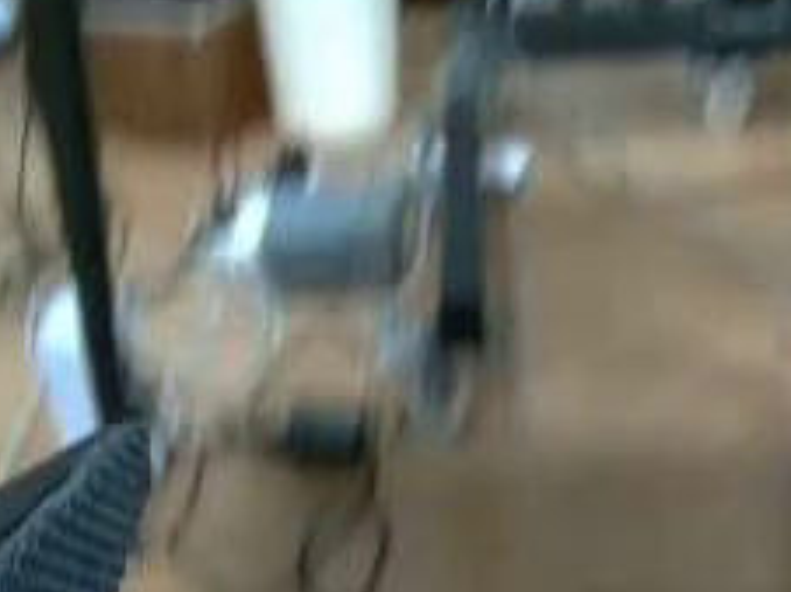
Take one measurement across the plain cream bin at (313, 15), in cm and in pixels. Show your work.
Real span ~ 20.9 cm
Opposite edges: (260, 15), (397, 15)
Span in the image = 397 - 260 = 137 px
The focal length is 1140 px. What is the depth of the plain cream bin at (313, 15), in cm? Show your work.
Distance = focal length * real span / span in the image = 1140 * 20.9 / 137 = 173.9 cm
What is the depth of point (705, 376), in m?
1.368
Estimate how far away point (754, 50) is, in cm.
176.9
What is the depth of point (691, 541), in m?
1.162
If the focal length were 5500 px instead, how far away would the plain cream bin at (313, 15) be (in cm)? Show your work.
Distance = focal length * real span / span in the image = 5500 * 20.9 / 137 = 839.1 cm
